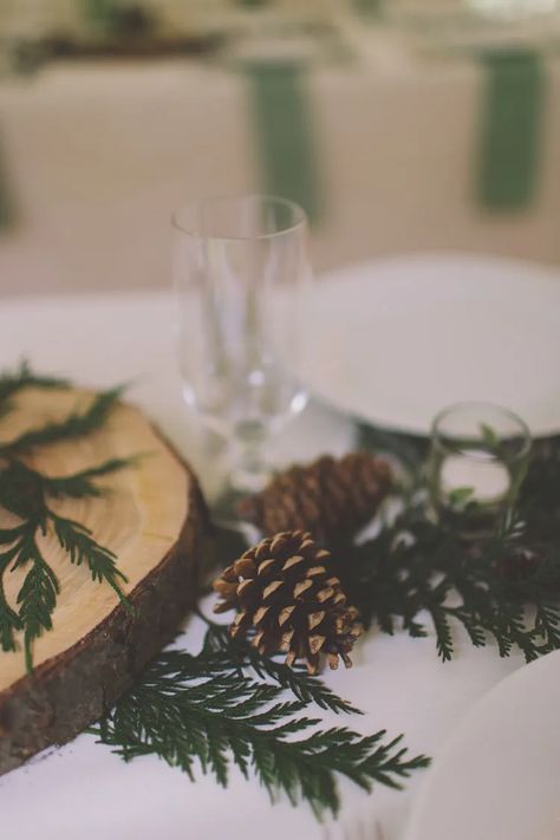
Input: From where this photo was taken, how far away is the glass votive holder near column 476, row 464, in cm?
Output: 65.9
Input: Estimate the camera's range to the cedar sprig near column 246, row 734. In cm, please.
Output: 56.6
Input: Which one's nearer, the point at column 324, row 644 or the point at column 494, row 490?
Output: point at column 324, row 644
